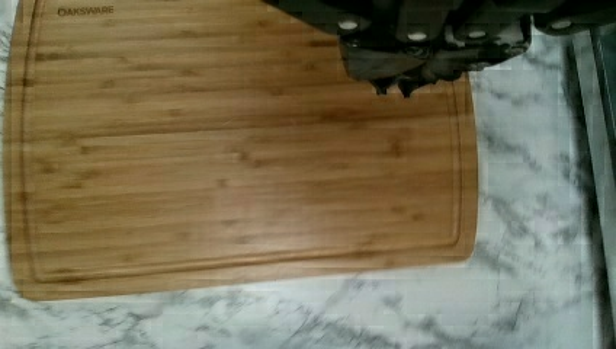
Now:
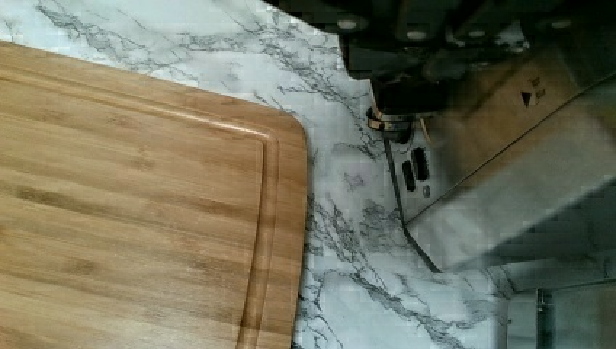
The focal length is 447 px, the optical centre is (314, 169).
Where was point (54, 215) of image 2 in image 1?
[332, 53]
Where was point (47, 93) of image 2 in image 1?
out of view
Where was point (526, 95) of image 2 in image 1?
out of view
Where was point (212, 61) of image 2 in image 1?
out of view
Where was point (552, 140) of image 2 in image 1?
out of view
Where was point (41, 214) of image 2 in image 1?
[326, 54]
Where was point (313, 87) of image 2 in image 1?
out of view
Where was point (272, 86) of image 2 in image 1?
out of view
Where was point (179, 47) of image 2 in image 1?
out of view
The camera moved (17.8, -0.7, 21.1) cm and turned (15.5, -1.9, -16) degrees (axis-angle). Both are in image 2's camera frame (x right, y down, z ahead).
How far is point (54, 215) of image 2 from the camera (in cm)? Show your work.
In image 1: (332, 53)
Lens distortion: small
Corrected for the turn = (332, 53) rotated by (-15.5, 1.9, 16) degrees = (360, 186)
Parallax in x = 360 - 54 = 306 px
Pixels from centre = 360 - 314 = 46 px
Depth = (focal length * move right - pixels from centre * move ahead) / parallax = (447 * 17.8 - 46 * 21.1) / 306 = (7956.6 - 970.6) / 306 = 6986 / 306 = 22.8 cm
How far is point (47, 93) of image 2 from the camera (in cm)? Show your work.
In image 1: out of view, so can't triangulate
Depth by eye ~ 25.3 cm
